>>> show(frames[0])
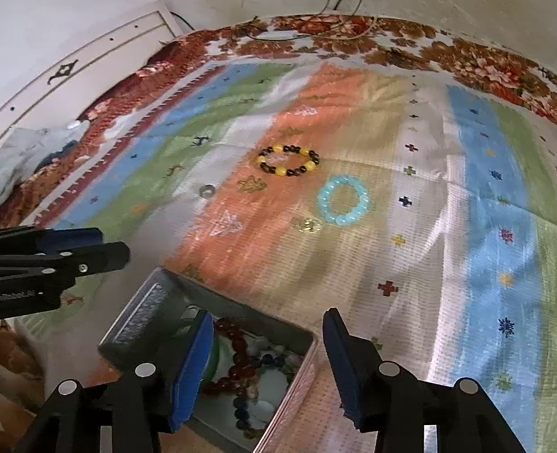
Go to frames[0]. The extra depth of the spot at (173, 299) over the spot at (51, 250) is 68mm.
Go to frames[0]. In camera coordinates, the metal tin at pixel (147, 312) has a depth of 201mm.
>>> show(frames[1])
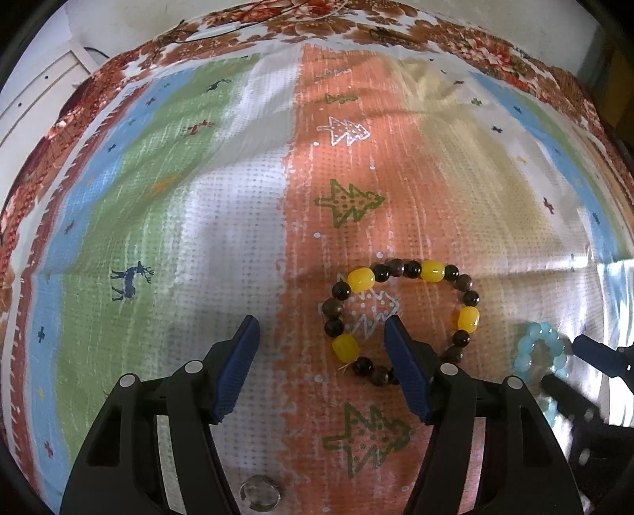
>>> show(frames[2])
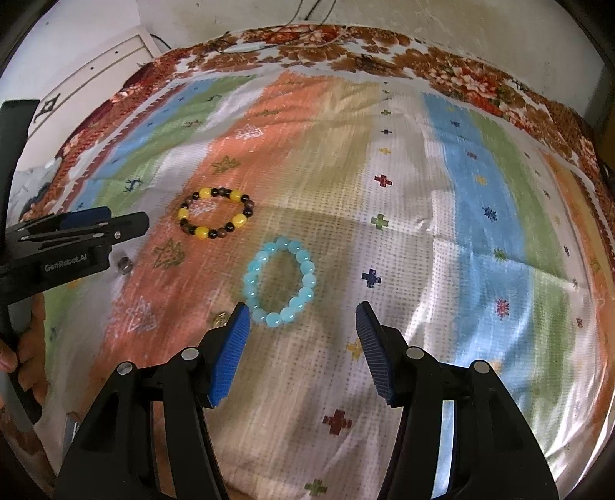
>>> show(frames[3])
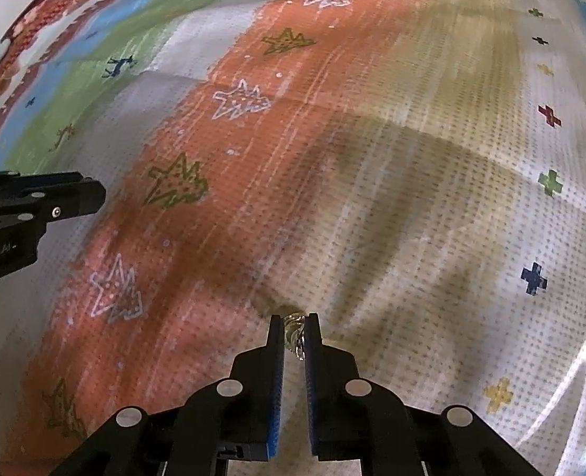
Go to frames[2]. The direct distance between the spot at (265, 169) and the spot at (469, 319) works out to 262mm.
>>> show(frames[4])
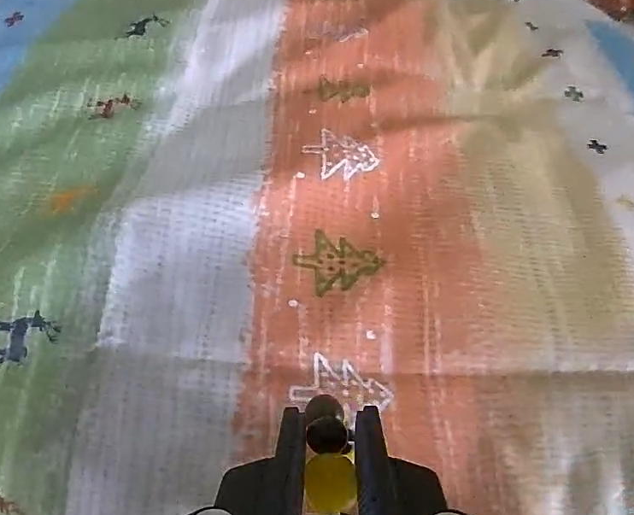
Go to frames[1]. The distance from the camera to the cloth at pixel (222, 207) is 142mm.
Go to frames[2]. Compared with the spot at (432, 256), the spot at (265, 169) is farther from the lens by 68mm.
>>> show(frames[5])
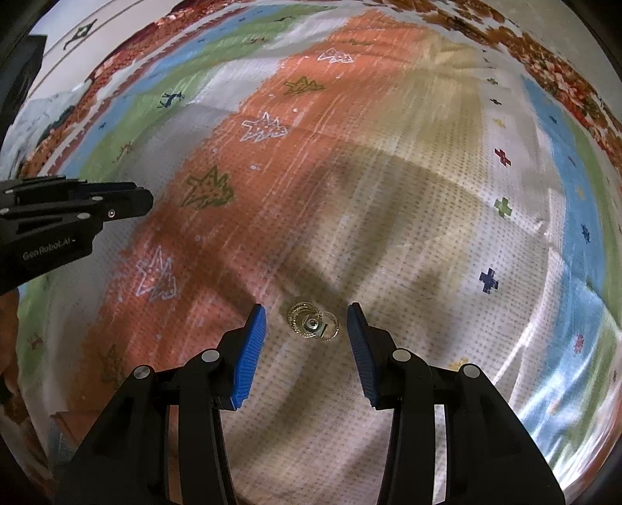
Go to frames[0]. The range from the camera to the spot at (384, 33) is 706mm.
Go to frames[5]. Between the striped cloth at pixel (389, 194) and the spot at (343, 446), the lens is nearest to the spot at (343, 446).
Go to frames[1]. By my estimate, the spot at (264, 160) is 159mm from the camera.
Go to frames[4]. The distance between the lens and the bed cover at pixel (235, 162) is 276mm.
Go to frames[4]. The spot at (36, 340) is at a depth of 202mm.
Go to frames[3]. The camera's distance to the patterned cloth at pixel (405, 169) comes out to 152mm.
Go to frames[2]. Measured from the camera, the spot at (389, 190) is 230mm away.
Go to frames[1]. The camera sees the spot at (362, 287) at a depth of 120mm.
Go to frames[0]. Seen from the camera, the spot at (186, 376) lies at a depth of 74mm.
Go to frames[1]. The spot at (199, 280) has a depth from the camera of 122mm.
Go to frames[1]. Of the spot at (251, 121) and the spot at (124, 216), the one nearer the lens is the spot at (124, 216).
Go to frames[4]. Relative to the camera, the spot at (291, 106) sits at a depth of 311mm.
